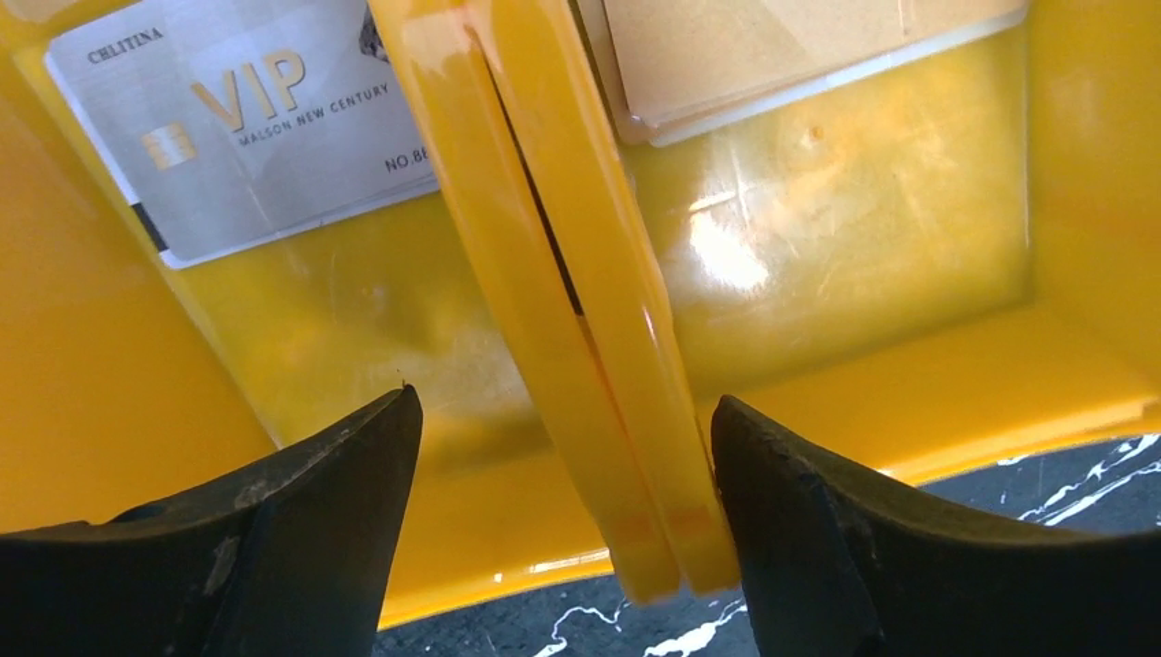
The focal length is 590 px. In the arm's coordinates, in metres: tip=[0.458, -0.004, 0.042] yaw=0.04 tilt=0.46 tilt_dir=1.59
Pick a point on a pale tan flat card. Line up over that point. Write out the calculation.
Pale tan flat card: at (807, 62)
Going straight down, the gripper lands at: (560, 365)
Gap right in the image ≈ 0.055 m
Gap up in the image ≈ 0.080 m
Image right, in the arm's axes = (cos(yaw), sin(yaw)) = (cos(0.04), sin(0.04)) = (0.999, 0.040)
Image up, in the arm's axes = (-sin(yaw), cos(yaw)) = (-0.040, 0.999)
Move = gap right × image right + gap up × image up = 0.055 × (0.999, 0.040) + 0.080 × (-0.040, 0.999) = (0.052, 0.082) m
Goal = tip + move = (0.458, -0.004) + (0.052, 0.082) = (0.510, 0.078) m
Distance to move = √(0.052² + 0.082²) = 0.097 m
Lined up already (within 0.02 m)? 0.097 ≥ 0.02, so no
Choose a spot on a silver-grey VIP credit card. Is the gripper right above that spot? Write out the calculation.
Silver-grey VIP credit card: at (260, 123)
Going straight down, the gripper lands at: (560, 365)
Gap right in the image ≈ -0.070 m
Gap up in the image ≈ 0.066 m
Image right, in the arm's axes = (cos(yaw), sin(yaw)) = (cos(0.04), sin(0.04)) = (0.999, 0.040)
Image up, in the arm's axes = (-sin(yaw), cos(yaw)) = (-0.040, 0.999)
Move = gap right × image right + gap up × image up = -0.070 × (0.999, 0.040) + 0.066 × (-0.040, 0.999) = (-0.073, 0.063) m
Goal = tip + move = (0.458, -0.004) + (-0.073, 0.063) = (0.385, 0.059) m
Distance to move = √((-0.073)² + 0.063²) = 0.096 m
Lined up (within 0.02 m)? 0.096 ≥ 0.02, so no
